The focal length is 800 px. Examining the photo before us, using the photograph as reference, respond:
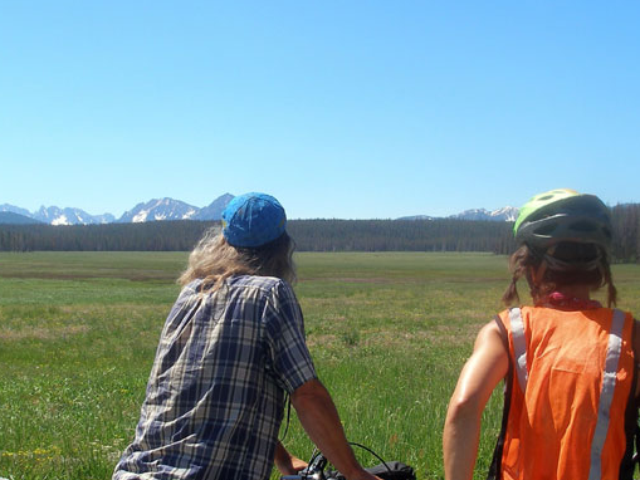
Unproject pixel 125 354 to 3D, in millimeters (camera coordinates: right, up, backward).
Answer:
(-4808, -2841, -19441)

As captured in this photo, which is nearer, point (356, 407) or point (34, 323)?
point (356, 407)

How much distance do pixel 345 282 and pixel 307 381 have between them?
245 feet

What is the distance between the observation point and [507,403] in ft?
6.76

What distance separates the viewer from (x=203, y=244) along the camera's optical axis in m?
2.96

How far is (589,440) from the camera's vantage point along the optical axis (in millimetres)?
1942

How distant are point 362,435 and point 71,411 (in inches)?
185

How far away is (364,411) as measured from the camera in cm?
875

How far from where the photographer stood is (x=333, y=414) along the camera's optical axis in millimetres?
2618

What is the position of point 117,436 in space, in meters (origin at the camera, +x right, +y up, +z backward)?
(-2.02, -1.97, -7.84)

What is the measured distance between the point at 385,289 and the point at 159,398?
60620 millimetres

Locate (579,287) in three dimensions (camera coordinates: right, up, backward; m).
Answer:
(0.70, -0.13, -2.18)

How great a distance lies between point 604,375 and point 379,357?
1710cm

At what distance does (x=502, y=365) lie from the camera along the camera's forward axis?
6.76 ft

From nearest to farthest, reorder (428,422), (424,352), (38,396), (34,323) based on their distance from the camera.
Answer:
1. (428,422)
2. (38,396)
3. (424,352)
4. (34,323)

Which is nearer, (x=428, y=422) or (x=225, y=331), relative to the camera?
(x=225, y=331)

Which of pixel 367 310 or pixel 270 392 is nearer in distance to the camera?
pixel 270 392

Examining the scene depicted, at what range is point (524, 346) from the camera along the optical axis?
6.74 ft

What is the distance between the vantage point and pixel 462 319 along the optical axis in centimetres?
3313

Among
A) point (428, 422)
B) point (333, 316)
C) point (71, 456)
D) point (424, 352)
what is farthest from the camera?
point (333, 316)

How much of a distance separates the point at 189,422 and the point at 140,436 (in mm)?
241

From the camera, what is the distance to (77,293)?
54596 mm

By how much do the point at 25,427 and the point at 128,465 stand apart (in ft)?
21.0
